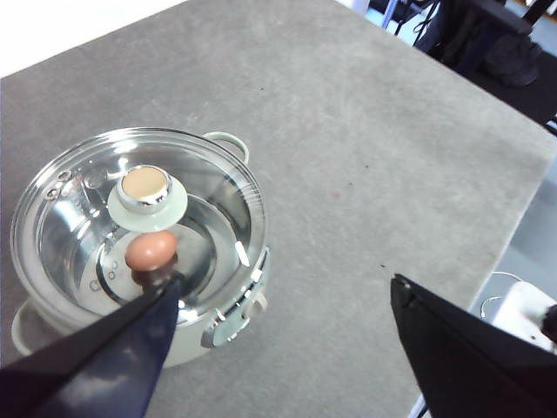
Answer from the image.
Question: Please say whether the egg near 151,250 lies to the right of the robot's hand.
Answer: No.

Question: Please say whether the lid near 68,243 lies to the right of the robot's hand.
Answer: No.

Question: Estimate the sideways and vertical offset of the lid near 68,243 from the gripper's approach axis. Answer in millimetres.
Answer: The sideways and vertical offset from the gripper's axis to the lid near 68,243 is 228 millimetres to the left and 109 millimetres down.

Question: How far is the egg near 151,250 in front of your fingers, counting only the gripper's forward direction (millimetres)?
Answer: Looking down the gripper's axis, the fingertips are behind the egg near 151,250 by 268 millimetres.

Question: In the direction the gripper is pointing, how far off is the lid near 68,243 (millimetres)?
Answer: In the pointing direction, the distance still to close between the jaws and the lid near 68,243 is 266 millimetres.

